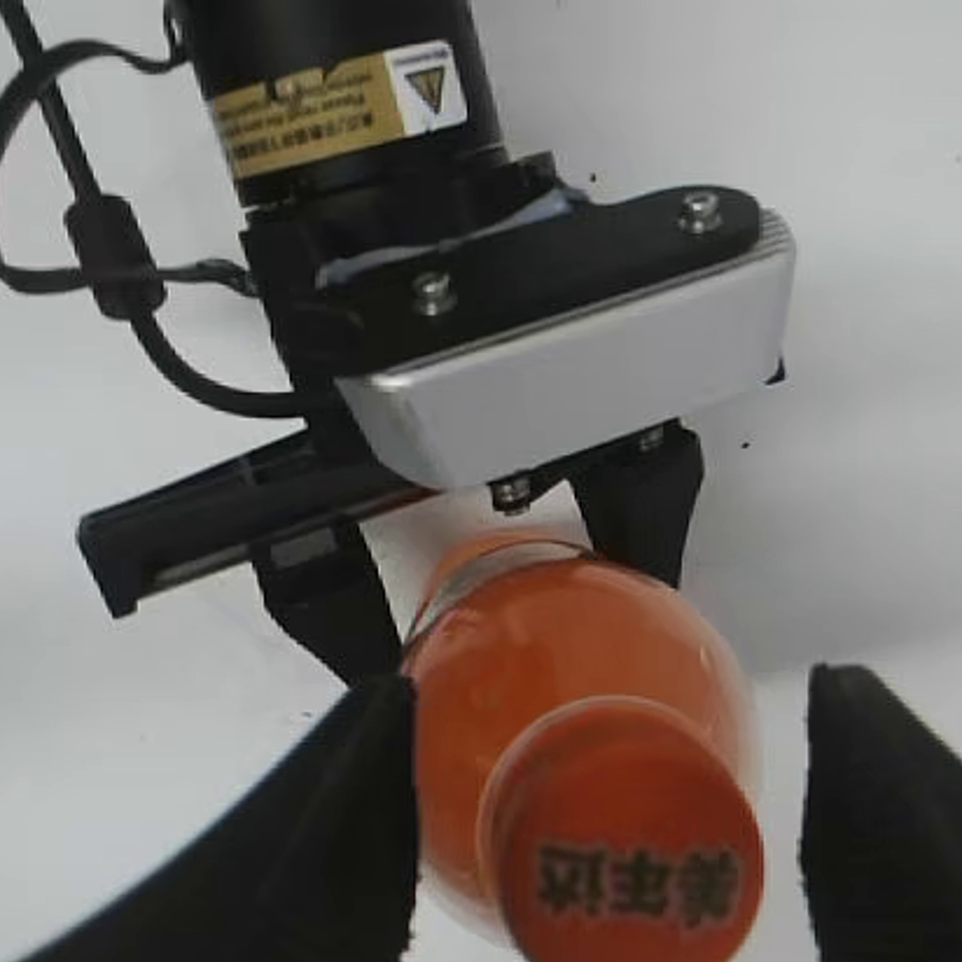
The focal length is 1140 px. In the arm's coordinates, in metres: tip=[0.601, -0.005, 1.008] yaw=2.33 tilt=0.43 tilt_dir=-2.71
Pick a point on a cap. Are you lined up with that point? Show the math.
Cap: at (622, 862)
Going straight down, the gripper lands at: (620, 760)
Offset right in the image: about 0.000 m
Offset up in the image: about -0.009 m
Image right, in the arm's axes = (cos(yaw), sin(yaw)) = (cos(2.33), sin(2.33)) = (-0.688, 0.725)
Image up, in the arm's axes = (-sin(yaw), cos(yaw)) = (-0.725, -0.688)
Move = offset right * image right + offset up * image up = 0.000 * (-0.688, 0.725) + (-0.009) * (-0.725, -0.688) = (0.007, 0.006) m
Target = tip + move = (0.601, -0.005) + (0.007, 0.006) = (0.608, 0.001) m
Distance to move = sqrt(0.007^2 + 0.006^2) = 0.009 m
Lined up (within 0.02 m)? 0.009 < 0.02, so yes
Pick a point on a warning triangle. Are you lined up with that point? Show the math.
Warning triangle: at (428, 89)
Going straight down, the gripper lands at: (620, 760)
Offset right in the image: about -0.018 m
Offset up in the image: about 0.104 m
Image right, in the arm's axes = (cos(yaw), sin(yaw)) = (cos(2.33), sin(2.33)) = (-0.688, 0.725)
Image up, in the arm's axes = (-sin(yaw), cos(yaw)) = (-0.725, -0.688)
Move = offset right * image right + offset up * image up = -0.018 * (-0.688, 0.725) + 0.104 * (-0.725, -0.688) = (-0.063, -0.085) m
Target = tip + move = (0.601, -0.005) + (-0.063, -0.085) = (0.538, -0.090) m
Distance to move = sqrt((-0.063)^2 + (-0.085)^2) = 0.106 m
Lined up (within 0.02 m)? 0.106 >= 0.02, so no
